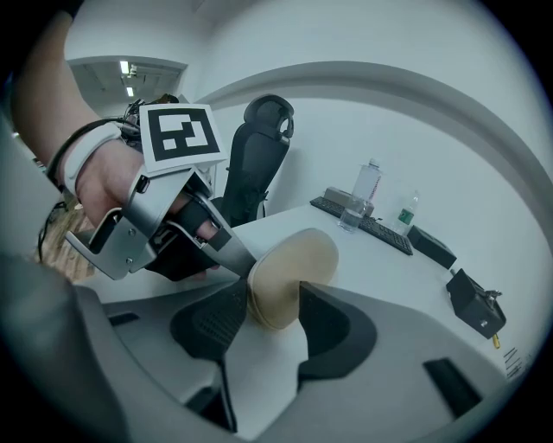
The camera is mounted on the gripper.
hey which is further back, the surface at 193,188 or the surface at 169,132 the surface at 193,188
Which of the surface at 289,189 or the surface at 251,278 is the shorter distance from the camera? the surface at 251,278
The surface at 179,138 — depth? I need it in centimetres. Round it. 7 cm
